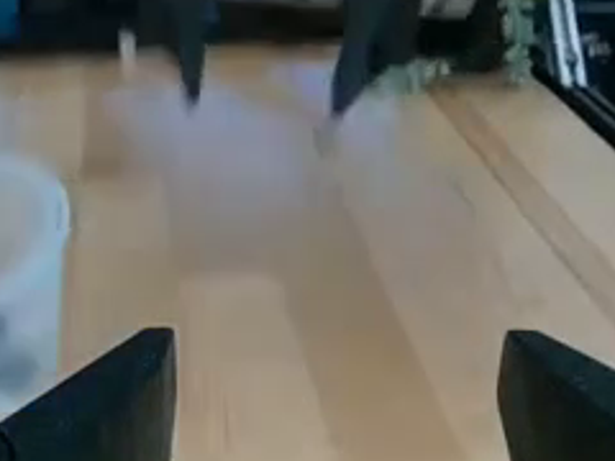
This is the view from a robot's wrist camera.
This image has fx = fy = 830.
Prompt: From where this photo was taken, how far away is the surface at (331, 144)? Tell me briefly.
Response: It's about 0.514 m away.

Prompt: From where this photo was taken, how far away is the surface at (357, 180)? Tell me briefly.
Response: It's about 0.477 m away.

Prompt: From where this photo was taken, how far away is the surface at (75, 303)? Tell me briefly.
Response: It's about 0.367 m away.

